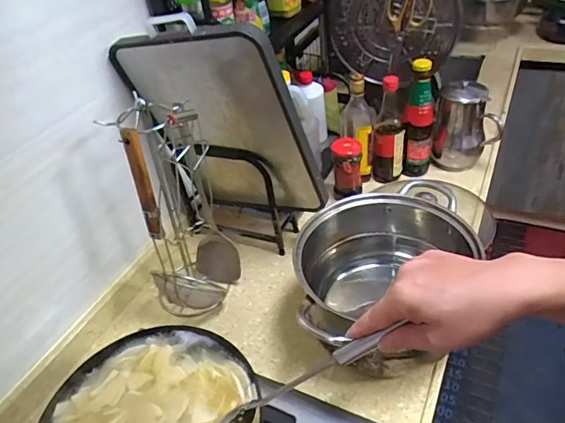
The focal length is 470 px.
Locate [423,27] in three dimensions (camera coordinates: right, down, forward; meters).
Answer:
(0.331, -0.434, 1.102)

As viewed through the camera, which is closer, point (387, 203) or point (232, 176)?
point (387, 203)

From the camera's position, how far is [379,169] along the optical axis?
3.706 feet

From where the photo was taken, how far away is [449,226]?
2.464 feet

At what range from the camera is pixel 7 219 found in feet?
2.242

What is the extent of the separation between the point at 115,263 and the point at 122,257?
0.016 m

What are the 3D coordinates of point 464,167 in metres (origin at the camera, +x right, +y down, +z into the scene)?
(0.447, -0.109, 1.151)

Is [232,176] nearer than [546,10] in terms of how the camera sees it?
Yes

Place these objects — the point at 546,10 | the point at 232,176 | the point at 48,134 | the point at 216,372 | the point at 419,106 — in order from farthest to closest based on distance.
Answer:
the point at 546,10, the point at 419,106, the point at 232,176, the point at 48,134, the point at 216,372

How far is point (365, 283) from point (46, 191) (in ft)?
1.840

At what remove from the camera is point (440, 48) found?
3.849ft

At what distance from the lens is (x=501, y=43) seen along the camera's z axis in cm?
176.3

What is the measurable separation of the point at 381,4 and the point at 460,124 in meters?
0.332

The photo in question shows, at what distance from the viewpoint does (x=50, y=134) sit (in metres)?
0.710

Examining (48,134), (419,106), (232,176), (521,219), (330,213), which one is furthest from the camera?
(521,219)

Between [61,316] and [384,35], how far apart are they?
0.949 metres

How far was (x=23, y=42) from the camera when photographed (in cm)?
64.7

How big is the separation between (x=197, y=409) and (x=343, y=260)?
0.366 meters

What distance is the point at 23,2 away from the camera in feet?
2.083

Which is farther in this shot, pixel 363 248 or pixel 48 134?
pixel 363 248

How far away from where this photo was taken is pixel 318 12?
44.23 inches

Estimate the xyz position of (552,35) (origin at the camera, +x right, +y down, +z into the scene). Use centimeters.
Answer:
(91.2, -59.6, 158.5)

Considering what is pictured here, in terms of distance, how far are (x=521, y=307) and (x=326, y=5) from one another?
90.6cm
